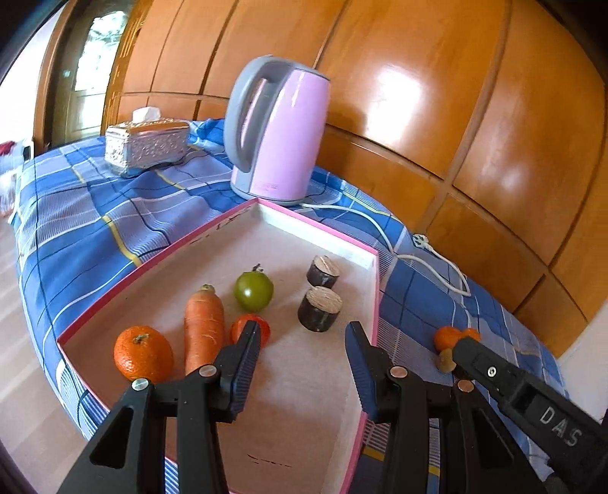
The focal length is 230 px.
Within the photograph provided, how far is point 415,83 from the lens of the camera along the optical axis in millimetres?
354

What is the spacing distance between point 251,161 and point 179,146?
23.0cm

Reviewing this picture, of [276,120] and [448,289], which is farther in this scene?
[448,289]

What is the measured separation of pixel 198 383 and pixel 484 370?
13.7 centimetres

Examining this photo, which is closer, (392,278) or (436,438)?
(436,438)

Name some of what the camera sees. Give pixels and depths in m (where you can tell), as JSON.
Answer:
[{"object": "silver tissue box", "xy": [146, 146], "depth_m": 0.334}, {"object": "pink kettle", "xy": [277, 132], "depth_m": 0.312}, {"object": "pink-rimmed tray", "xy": [152, 262], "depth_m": 0.164}, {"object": "carrot", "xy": [203, 326], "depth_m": 0.140}, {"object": "green tomato", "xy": [254, 290], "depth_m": 0.184}, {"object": "red tomato", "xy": [238, 327]}]

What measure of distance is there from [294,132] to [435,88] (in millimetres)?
358

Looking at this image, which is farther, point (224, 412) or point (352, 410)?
point (352, 410)

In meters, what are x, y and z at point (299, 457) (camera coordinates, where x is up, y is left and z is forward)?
(-0.122, 0.002, 0.111)

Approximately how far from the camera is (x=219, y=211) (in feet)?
1.066

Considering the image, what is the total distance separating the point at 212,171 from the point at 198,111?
1.293 ft

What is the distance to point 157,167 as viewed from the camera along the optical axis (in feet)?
1.287

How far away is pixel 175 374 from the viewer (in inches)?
5.06

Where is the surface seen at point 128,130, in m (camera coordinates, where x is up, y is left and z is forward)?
(0.245, 0.318, 0.285)

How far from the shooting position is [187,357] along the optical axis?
0.410 feet

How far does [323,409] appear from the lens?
5.72 inches

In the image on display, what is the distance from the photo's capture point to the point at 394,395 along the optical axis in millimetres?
68

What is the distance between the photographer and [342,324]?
0.728ft
